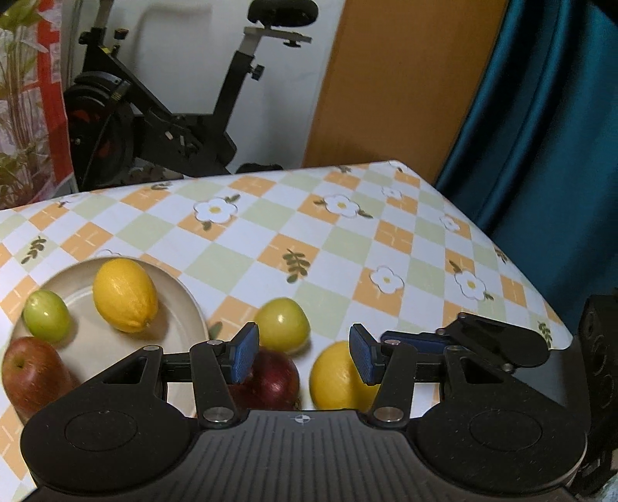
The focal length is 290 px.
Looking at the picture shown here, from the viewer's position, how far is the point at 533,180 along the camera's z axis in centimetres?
40.0

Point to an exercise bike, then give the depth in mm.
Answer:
(161,127), 649 mm

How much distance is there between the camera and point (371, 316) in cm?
28.1

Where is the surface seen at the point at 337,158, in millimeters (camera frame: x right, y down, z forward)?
(74, -220, 595)

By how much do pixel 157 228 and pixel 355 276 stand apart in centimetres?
23.5

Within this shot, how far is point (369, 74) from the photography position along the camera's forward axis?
0.46 m

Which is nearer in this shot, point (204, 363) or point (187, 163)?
point (204, 363)

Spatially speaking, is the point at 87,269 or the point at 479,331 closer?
the point at 479,331

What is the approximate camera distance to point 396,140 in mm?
553

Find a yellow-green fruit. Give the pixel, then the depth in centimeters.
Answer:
(281, 324), 21.0 centimeters

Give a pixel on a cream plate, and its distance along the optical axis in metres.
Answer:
(181,305), 0.224 metres

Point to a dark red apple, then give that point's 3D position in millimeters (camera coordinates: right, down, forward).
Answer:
[272,380], at (-18, 72, 163)

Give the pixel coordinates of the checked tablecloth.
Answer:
(348,246)

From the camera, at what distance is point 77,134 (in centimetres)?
76.8

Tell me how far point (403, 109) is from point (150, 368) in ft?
1.96

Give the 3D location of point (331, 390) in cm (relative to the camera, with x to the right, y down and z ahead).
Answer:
(1.9, 8.6, 17.8)

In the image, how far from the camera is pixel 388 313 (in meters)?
0.29

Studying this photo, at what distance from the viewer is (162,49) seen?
0.83 m

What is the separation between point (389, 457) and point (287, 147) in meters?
1.25

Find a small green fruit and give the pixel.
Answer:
(45,316)

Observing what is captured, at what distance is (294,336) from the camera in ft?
0.70

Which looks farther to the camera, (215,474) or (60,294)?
(60,294)

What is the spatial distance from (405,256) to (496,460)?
336 mm
